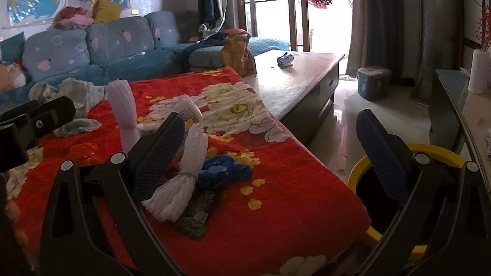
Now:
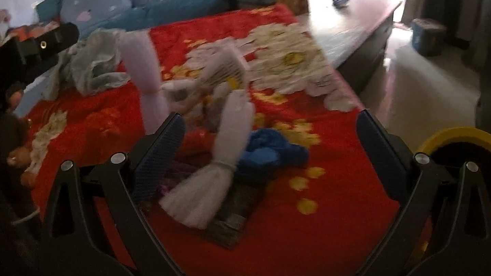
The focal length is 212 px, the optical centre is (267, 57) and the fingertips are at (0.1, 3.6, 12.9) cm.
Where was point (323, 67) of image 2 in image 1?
[263, 113]
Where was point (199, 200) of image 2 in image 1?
[172, 198]
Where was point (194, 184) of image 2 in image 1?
[167, 188]
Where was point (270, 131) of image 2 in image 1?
[221, 157]
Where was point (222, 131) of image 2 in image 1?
[186, 151]
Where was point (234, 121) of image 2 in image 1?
[194, 144]
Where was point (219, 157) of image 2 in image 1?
[184, 168]
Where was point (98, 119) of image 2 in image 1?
[82, 149]
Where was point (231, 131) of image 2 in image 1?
[192, 150]
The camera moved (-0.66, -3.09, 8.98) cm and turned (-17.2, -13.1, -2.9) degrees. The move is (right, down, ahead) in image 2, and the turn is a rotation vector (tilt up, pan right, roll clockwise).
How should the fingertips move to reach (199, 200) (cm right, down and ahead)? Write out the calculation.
Match in image 1: (172, 198)
Lens distortion: significant, but it mostly cancels in the depth
Corrected for the turn = (172, 198) rotated by (17.2, 13.1, 2.9) degrees = (230, 111)
Shift in y = 111 - 200 = -89 px
Pixels from centre = 111 - 57 = 54 px
Depth = (focal length × move down - pixels from centre × move ahead) / shift = (212 × (-3.09) - 54 × 8.98) / (-89) = (-655.08 - 484.92) / (-89) = -1140 / (-89) = 12.8 cm
Right of the camera ≈ -5.2 cm
Down from the camera ≈ 10.9 cm
From the fingertips = (right, down, depth) - fingertips = (-5.2, 10.9, 12.8) - (0.1, 3.6, 12.9) = (-5.3, 7.3, -0.1) cm
Would closing now pinch that exact spot? no
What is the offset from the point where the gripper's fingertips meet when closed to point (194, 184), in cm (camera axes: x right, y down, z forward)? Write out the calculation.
Match in image 1: (167, 188)
Lens distortion: too large to triangulate
Estimated depth ≈ 14.9 cm
Right of the camera ≈ -6.3 cm
Down from the camera ≈ 10.8 cm
From the fingertips = (right, down, depth) - fingertips = (-6.3, 10.8, 14.9) - (0.1, 3.6, 12.9) = (-6.4, 7.2, 2.0) cm
Would closing now pinch that exact spot? no
